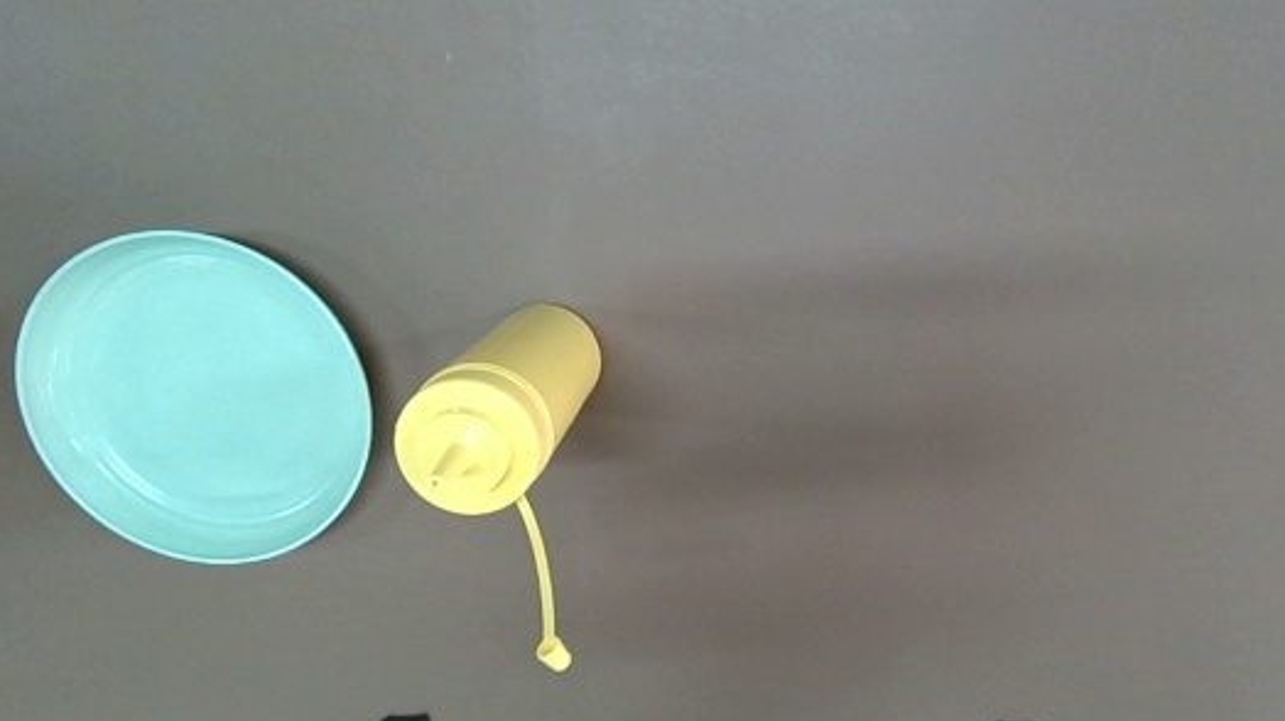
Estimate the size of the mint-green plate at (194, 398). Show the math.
Real size: about 19.6 cm
Opposite edges: (20, 397), (369, 397)
Size in the image = 369 - 20 = 349 px
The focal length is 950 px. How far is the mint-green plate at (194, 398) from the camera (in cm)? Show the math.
Depth = focal length * real size / size in the image = 950 * 19.6 / 349 = 53.4 cm
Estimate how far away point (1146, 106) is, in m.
0.526
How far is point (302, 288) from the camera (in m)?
0.525
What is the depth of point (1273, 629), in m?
0.621
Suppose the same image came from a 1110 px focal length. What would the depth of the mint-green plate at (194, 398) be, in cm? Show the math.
Depth = focal length * real size / size in the image = 1110 * 19.6 / 349 = 62.3 cm
